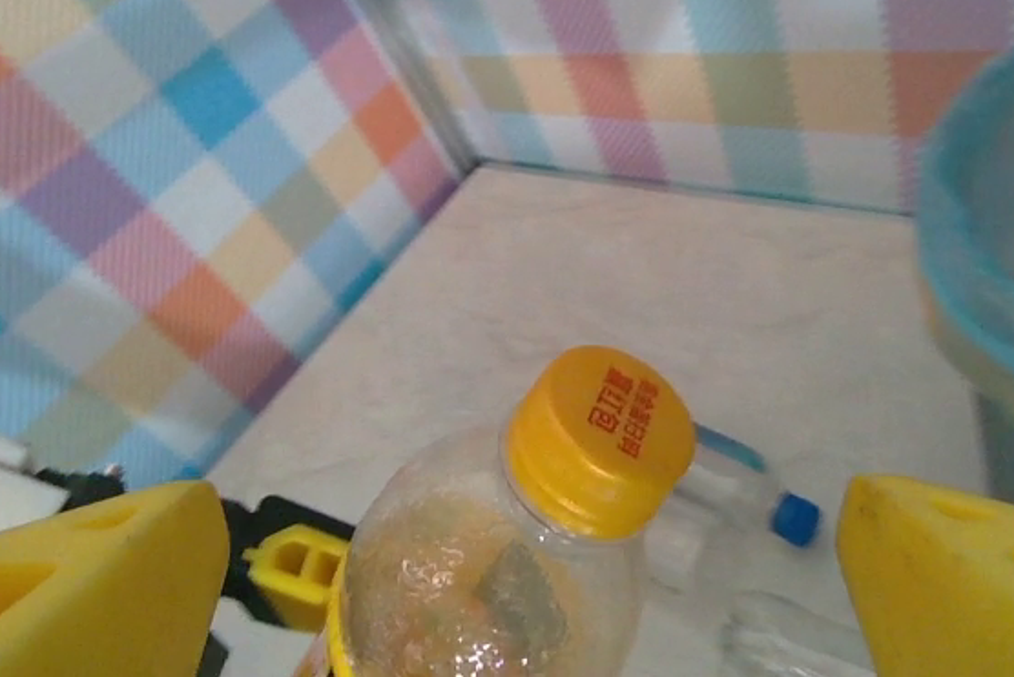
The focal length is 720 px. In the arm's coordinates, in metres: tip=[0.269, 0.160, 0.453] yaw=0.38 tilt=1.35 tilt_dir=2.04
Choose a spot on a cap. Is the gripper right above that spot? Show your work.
Cap: at (600, 435)
Spot straight below the gripper: below the picture
Offset right in the picture ≈ 0.006 m
Offset up in the picture ≈ 0.021 m
Picture right, in the arm's axes = (cos(yaw), sin(yaw)) = (cos(0.38), sin(0.38)) = (0.929, 0.371)
Picture up, in the arm's axes = (-sin(yaw), cos(yaw)) = (-0.371, 0.929)
Move = offset right × picture right + offset up × picture up = 0.006 × (0.929, 0.371) + 0.021 × (-0.371, 0.929) = (-0.002, 0.022) m
Target = tip + move = (0.269, 0.160) + (-0.002, 0.022) = (0.267, 0.182) m
Length of the move = √((-0.002)² + 0.022²) = 0.022 m
Lined up (within 0.02 m)? 0.022 ≥ 0.02, so no
